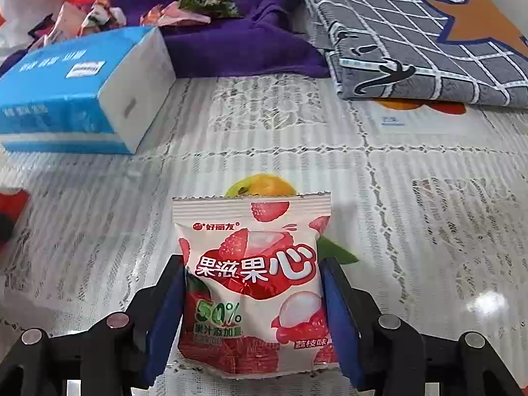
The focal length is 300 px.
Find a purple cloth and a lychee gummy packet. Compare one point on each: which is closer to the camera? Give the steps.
Purple cloth: at (257, 43), depth ≈ 21.0 cm
Lychee gummy packet: at (254, 318), depth ≈ 9.7 cm
Comparison: 9.7 < 21.0
Closer: lychee gummy packet
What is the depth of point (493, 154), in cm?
16.0
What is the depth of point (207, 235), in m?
0.12
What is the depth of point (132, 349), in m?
0.07
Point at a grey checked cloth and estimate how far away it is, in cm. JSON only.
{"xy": [401, 26], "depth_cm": 22.8}
